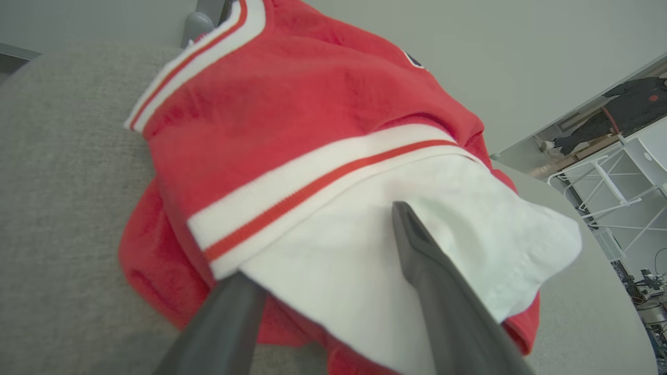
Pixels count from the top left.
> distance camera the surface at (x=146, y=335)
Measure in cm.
About 9.0 cm.
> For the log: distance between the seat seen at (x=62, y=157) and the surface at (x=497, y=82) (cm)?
About 77.0 cm.
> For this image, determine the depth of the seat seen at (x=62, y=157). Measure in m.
About 0.112 m.
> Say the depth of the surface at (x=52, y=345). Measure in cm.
About 8.0 cm.
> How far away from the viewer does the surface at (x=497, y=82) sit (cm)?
About 61.6 cm.
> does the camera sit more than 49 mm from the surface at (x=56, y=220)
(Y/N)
Y.
